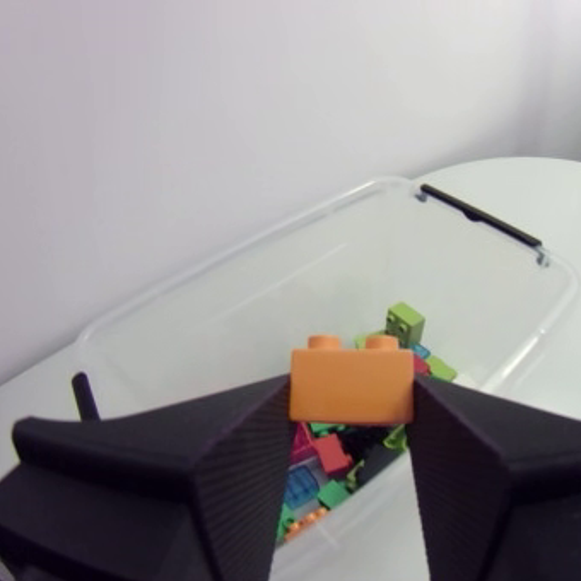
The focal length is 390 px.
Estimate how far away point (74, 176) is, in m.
0.398
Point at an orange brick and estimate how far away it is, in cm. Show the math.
Location: (349, 383)
Endpoints: (351, 349), (351, 422)
Span in the image = 422 - 349 = 73 px
Actual span: about 2.1 cm
Distance = focal length * actual span / span in the image = 390 * 2.1 / 73 = 11.2 cm
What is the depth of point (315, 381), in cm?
10.4
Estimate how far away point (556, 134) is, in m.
0.822
